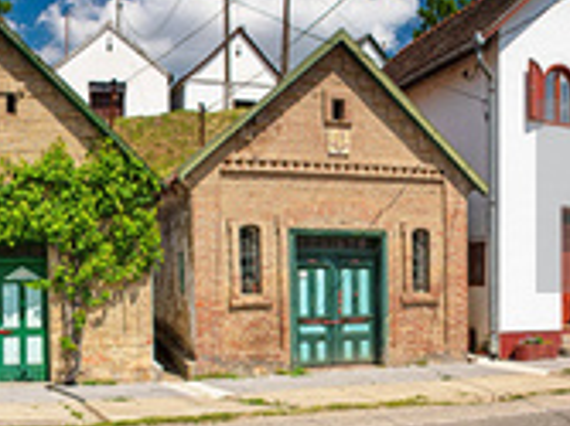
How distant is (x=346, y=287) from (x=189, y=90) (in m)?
23.6

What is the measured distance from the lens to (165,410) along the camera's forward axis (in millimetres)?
12612

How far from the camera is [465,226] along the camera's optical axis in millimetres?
19108

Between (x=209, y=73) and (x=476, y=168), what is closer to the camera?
(x=476, y=168)

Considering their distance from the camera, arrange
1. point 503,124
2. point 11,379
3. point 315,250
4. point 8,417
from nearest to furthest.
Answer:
point 8,417 < point 11,379 < point 315,250 < point 503,124

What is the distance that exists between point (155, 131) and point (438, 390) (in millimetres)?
15914

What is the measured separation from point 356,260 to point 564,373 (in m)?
3.54

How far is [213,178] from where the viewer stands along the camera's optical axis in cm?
1621

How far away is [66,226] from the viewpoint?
14.5m

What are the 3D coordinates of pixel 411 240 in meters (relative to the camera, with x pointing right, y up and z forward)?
(1.89, -0.44, 18.38)

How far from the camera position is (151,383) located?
49.5 feet

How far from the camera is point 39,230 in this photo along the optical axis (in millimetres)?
14432

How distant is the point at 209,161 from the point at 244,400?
4049 mm

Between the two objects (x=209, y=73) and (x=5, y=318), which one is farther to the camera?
(x=209, y=73)

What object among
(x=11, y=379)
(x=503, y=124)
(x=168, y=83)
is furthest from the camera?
(x=168, y=83)

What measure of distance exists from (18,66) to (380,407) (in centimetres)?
676

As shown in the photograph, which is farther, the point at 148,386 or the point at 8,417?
the point at 148,386

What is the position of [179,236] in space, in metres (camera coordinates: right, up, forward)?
(-1.66, -0.37, 16.57)

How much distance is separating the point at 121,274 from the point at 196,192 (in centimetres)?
193

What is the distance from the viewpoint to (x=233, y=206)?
16439mm

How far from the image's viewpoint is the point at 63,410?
12282 mm

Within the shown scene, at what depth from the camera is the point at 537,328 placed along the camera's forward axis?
2085 cm

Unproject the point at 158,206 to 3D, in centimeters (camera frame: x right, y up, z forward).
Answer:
(-196, 10, 1643)
